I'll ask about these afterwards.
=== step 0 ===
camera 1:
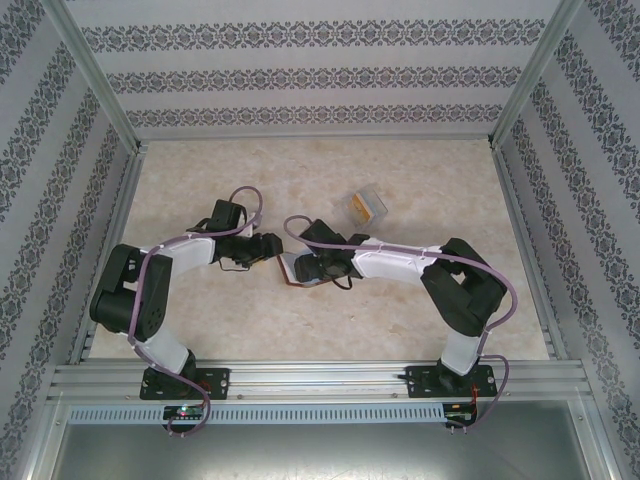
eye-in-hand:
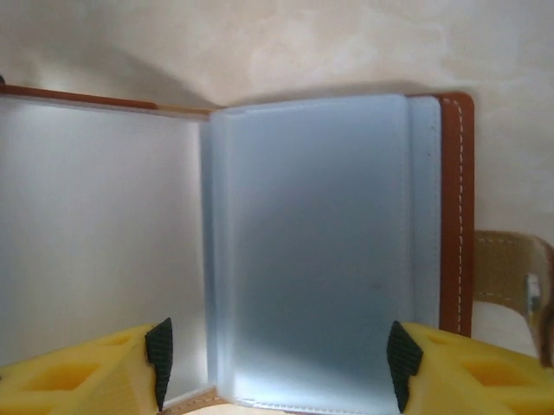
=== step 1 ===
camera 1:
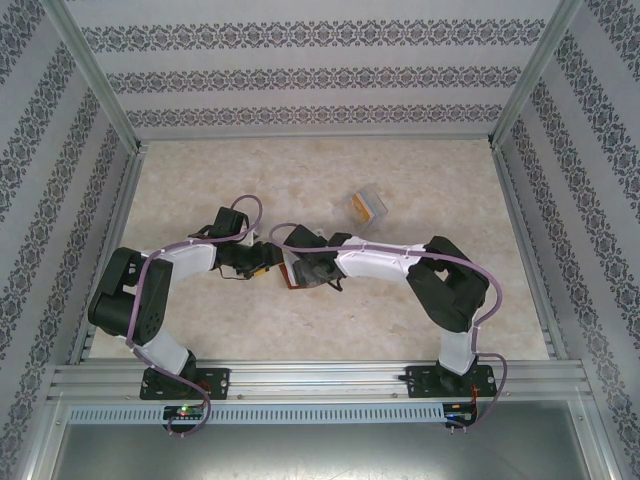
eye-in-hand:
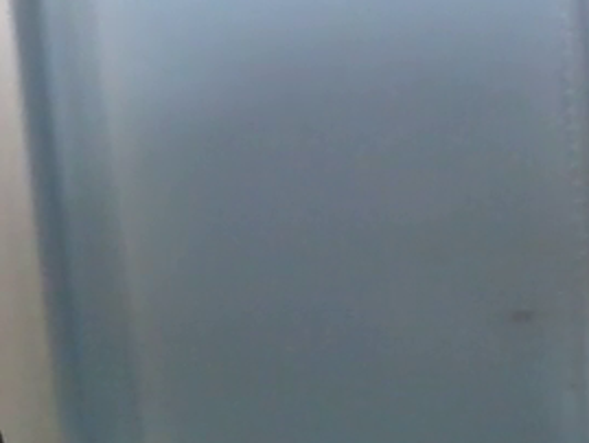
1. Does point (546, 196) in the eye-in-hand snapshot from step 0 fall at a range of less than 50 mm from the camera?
no
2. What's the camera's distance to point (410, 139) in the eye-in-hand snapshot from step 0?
about 96 mm
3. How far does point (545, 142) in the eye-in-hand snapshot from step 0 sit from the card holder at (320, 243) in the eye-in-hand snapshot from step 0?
about 72 mm
